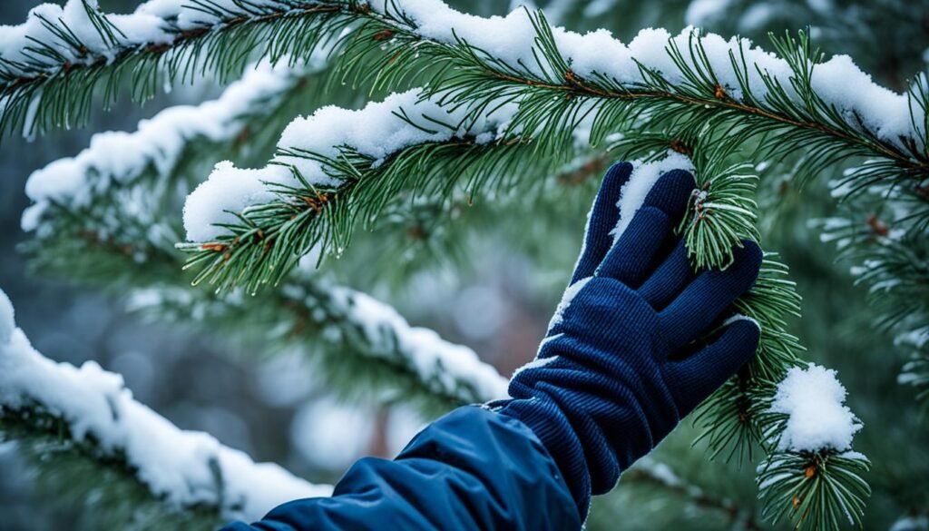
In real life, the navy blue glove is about 25.6 cm long.
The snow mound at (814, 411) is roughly 6.0 cm across.
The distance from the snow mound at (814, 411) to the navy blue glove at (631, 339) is 12.8 cm.
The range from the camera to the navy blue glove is 60.4 cm.
